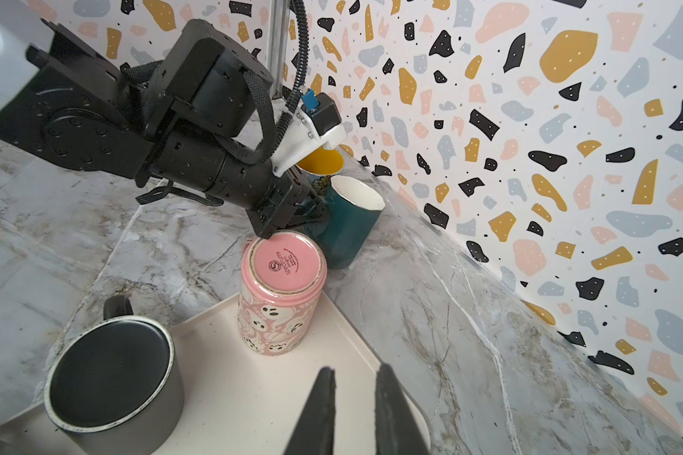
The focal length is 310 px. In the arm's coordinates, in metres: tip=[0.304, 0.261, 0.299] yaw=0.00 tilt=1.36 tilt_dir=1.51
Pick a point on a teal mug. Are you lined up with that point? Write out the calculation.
Teal mug: at (351, 224)
Going straight down, the gripper lands: below the image
Gap right in the image ≈ 0.046 m
Gap up in the image ≈ 0.262 m
Image right, in the arm's axes = (cos(yaw), sin(yaw)) = (cos(0.00), sin(0.00)) = (1.000, 0.000)
Image up, in the arm's axes = (-sin(yaw), cos(yaw)) = (0.000, 1.000)
Move = gap right × image right + gap up × image up = 0.046 × (1.000, 0.000) + 0.262 × (0.000, 1.000) = (0.046, 0.262) m
Target = tip + move = (0.304, 0.261) + (0.046, 0.262) = (0.350, 0.523) m
Distance to move = √(0.046² + 0.262²) = 0.266 m
Lined up (within 0.02 m)? 0.266 ≥ 0.02, so no
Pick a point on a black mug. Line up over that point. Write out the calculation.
Black mug: at (113, 390)
Going straight down, the gripper lands: below the image
Gap right in the image ≈ -0.134 m
Gap up in the image ≈ 0.059 m
Image right, in the arm's axes = (cos(yaw), sin(yaw)) = (cos(0.00), sin(0.00)) = (1.000, 0.000)
Image up, in the arm's axes = (-sin(yaw), cos(yaw)) = (0.000, 1.000)
Move = gap right × image right + gap up × image up = -0.134 × (1.000, 0.000) + 0.059 × (0.000, 1.000) = (-0.134, 0.059) m
Target = tip + move = (0.304, 0.261) + (-0.134, 0.059) = (0.170, 0.320) m
Distance to move = √((-0.134)² + 0.059²) = 0.146 m
Lined up to begin with (within 0.02 m)? 0.146 ≥ 0.02, so no
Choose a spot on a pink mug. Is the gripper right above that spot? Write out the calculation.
Pink mug: at (284, 261)
Going straight down, the gripper lands: below the image
Gap right in the image ≈ -0.031 m
Gap up in the image ≈ 0.175 m
Image right, in the arm's axes = (cos(yaw), sin(yaw)) = (cos(0.00), sin(0.00)) = (1.000, 0.000)
Image up, in the arm's axes = (-sin(yaw), cos(yaw)) = (0.000, 1.000)
Move = gap right × image right + gap up × image up = -0.031 × (1.000, 0.000) + 0.175 × (0.000, 1.000) = (-0.031, 0.175) m
Target = tip + move = (0.304, 0.261) + (-0.031, 0.175) = (0.273, 0.436) m
Distance to move = √((-0.031)² + 0.175²) = 0.178 m
Lined up (within 0.02 m)? 0.178 ≥ 0.02, so no
